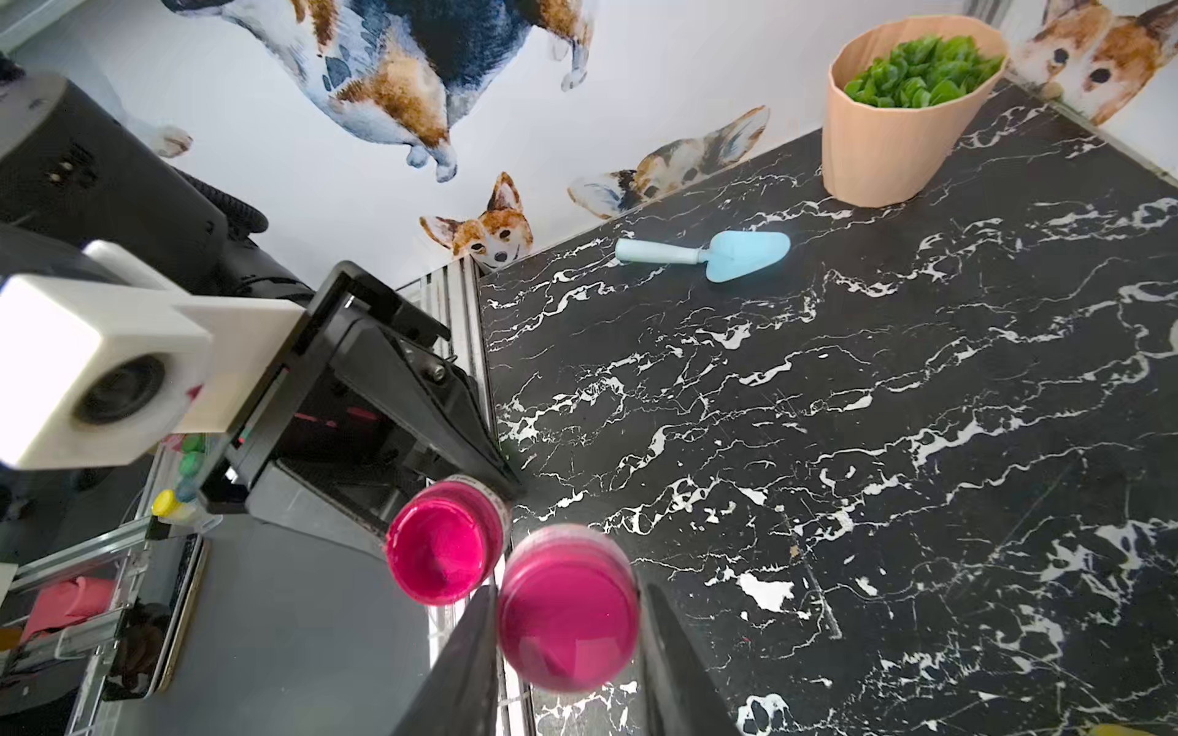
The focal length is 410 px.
Query: I need to know whether the pink lid @ (570, 594) is narrow enough for fingers that open to 1.4 centimetres. Is it? Answer yes or no.
Result: No
Query: The pink lid @ (570, 594) is the destination. Which way should the yellow lid @ (165, 504) be pushed: left or right?
Result: Right
Query: Using the yellow lid @ (165, 504) as the baseline, is the pink lid @ (570, 594) closer to the camera or farther from it?
Result: Closer
